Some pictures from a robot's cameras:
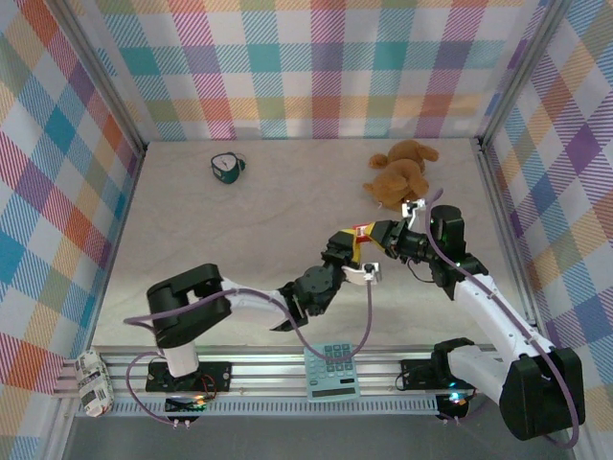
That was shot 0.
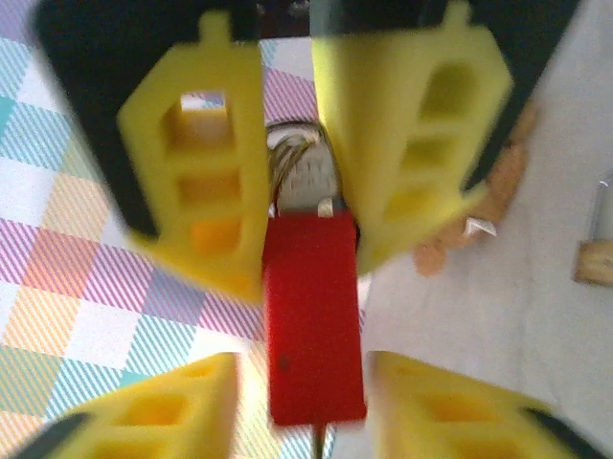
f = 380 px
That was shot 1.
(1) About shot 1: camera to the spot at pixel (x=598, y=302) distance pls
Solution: around 226 mm
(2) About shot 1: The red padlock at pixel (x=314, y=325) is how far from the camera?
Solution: around 75 mm
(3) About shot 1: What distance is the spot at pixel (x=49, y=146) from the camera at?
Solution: around 566 mm
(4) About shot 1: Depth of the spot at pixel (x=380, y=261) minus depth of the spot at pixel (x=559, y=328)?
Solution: around -159 mm
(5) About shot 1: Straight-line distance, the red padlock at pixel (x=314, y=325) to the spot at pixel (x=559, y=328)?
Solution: around 245 mm
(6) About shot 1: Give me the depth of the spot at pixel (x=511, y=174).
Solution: around 322 mm
